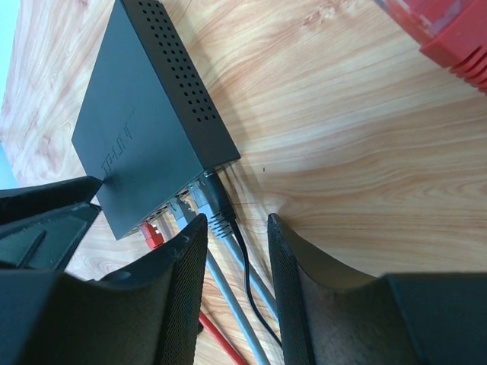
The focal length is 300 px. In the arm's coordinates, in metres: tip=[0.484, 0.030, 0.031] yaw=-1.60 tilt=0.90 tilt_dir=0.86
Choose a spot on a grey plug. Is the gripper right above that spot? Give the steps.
Grey plug: at (214, 217)
Going straight down, the gripper lands at: (255, 213)
Error right in the image ≈ -0.014 m
Error up in the image ≈ -0.001 m
Image right, in the arm's axes = (cos(yaw), sin(yaw)) = (cos(-1.60), sin(-1.60)) = (-0.029, -1.000)
Image up, in the arm's axes = (-sin(yaw), cos(yaw)) = (1.000, -0.029)
Move = error right × image right + error up × image up = -0.014 × (-0.029, -1.000) + (-0.001) × (1.000, -0.029) = (-0.001, 0.014) m
Goal = tip + move = (0.484, 0.030) + (-0.001, 0.014) = (0.483, 0.044) m
Length of the move = √((-0.001)² + 0.014²) = 0.014 m
Lined up (within 0.02 m)? 0.014 < 0.02, so yes
